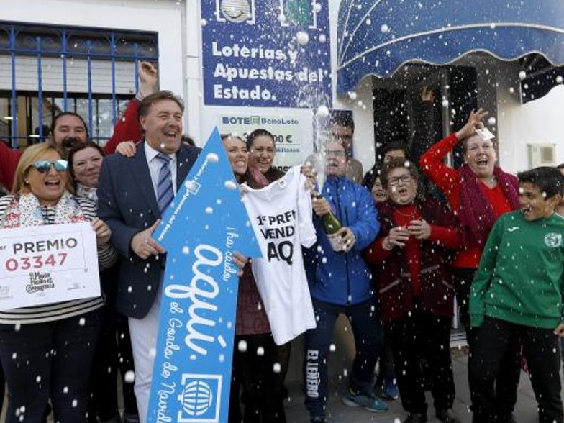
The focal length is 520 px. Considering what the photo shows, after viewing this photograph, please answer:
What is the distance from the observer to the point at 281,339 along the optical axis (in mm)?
3138

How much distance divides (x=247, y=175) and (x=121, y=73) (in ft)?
6.53

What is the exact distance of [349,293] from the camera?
3615 millimetres

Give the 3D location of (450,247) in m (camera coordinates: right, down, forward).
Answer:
(1.16, 0.25, 3.66)

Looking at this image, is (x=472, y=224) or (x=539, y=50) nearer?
(x=472, y=224)

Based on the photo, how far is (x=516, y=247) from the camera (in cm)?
317

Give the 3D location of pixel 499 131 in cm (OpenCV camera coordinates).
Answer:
(236, -87, 586)

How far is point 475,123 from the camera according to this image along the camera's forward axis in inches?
142

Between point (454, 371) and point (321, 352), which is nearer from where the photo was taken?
point (321, 352)

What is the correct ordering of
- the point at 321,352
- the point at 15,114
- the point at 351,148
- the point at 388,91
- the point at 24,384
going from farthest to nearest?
the point at 388,91 → the point at 351,148 → the point at 15,114 → the point at 321,352 → the point at 24,384

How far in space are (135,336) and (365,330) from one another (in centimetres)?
165

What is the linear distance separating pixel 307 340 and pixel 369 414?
37.3 inches

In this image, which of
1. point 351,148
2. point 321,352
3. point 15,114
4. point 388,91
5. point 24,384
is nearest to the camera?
point 24,384

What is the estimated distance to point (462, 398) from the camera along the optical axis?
13.9ft

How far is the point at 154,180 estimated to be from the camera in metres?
3.00

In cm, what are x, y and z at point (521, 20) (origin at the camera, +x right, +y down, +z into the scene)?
(201, -160, 455)

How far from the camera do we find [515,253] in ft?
10.4

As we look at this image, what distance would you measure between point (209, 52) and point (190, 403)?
3.11 metres

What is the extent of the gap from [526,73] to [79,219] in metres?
4.93

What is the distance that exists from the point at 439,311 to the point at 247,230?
1.56m

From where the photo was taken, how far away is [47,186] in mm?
2786

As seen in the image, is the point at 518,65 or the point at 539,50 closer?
the point at 539,50

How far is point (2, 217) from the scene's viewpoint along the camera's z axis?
2.70 metres
